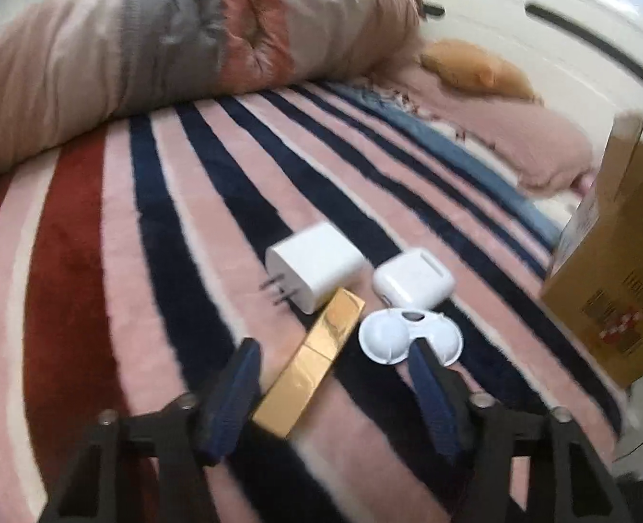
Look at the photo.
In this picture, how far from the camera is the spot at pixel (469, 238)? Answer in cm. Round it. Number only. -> 24
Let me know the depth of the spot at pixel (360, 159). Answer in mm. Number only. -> 310
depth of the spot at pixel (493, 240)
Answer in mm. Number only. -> 246
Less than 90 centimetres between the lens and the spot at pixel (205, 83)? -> Yes.
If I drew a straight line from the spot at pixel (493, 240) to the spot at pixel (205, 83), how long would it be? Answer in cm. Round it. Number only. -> 43
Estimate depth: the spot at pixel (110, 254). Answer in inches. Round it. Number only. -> 7
